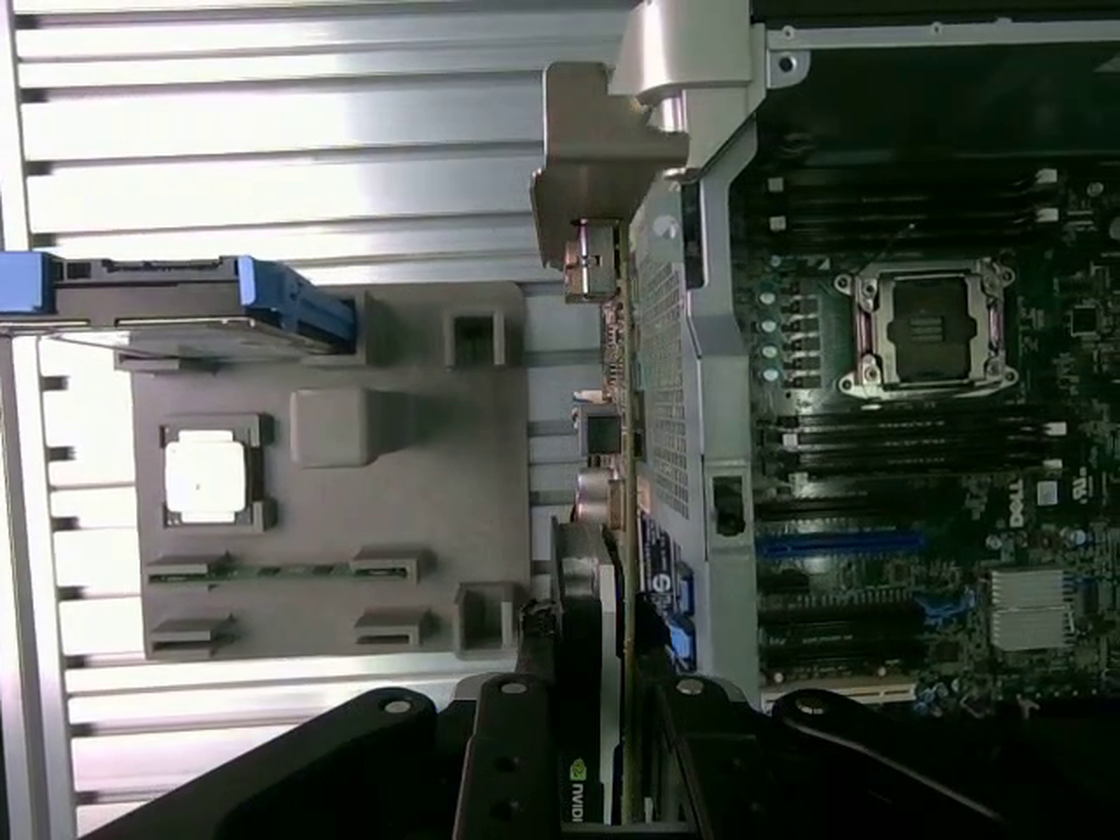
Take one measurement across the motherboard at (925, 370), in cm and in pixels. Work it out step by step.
Physical span ≈ 30.3 cm
Edges: (925, 167), (925, 714)
Span in the image = 714 − 167 = 547 px
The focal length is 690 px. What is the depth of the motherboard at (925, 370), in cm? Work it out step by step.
Depth = focal length × physical span ÷ span in the image = 690 × 30.3 ÷ 547 = 38.2 cm
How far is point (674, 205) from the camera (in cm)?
24.0
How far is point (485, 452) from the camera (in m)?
0.389
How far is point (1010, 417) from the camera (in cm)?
38.0
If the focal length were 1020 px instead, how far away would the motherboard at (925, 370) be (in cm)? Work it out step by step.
Depth = focal length × physical span ÷ span in the image = 1020 × 30.3 ÷ 547 = 56.5 cm
